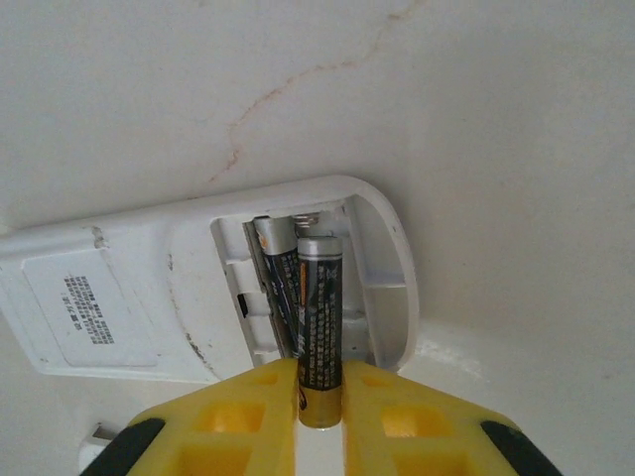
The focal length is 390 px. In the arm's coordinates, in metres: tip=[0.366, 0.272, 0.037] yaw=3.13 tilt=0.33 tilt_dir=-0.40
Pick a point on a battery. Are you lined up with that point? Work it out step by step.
Battery: pixel (318, 252)
Going straight down, the gripper lands at: (321, 377)
Offset right in the picture ~ -0.001 m
Offset up in the picture ~ 0.032 m
Picture right, in the arm's axes = (cos(yaw), sin(yaw)) = (cos(3.13), sin(3.13)) = (-1.000, 0.012)
Picture up, in the arm's axes = (-sin(yaw), cos(yaw)) = (-0.012, -1.000)
Move = offset right * picture right + offset up * picture up = -0.001 * (-1.000, 0.012) + 0.032 * (-0.012, -1.000) = (0.001, -0.032) m
Goal = tip + move = (0.366, 0.272) + (0.001, -0.032) = (0.367, 0.240) m
Distance to move = sqrt(0.001**2 + (-0.032)**2) = 0.032 m
Lined up (within 0.02 m)? 0.032 >= 0.02, so no
